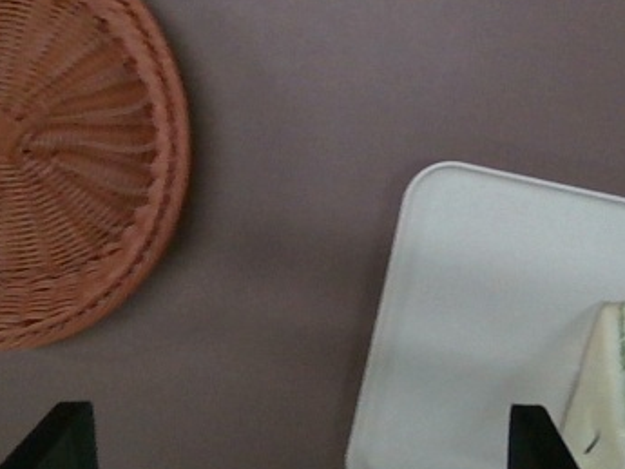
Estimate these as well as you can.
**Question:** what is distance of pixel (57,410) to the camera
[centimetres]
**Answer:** 14.7 centimetres

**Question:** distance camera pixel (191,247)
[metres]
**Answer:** 0.532 metres

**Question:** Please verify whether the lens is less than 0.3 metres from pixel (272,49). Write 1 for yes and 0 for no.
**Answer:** 0

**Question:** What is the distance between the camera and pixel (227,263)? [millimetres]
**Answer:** 532 millimetres

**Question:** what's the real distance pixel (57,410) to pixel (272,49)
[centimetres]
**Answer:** 39.3 centimetres

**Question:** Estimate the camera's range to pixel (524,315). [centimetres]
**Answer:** 51.4 centimetres

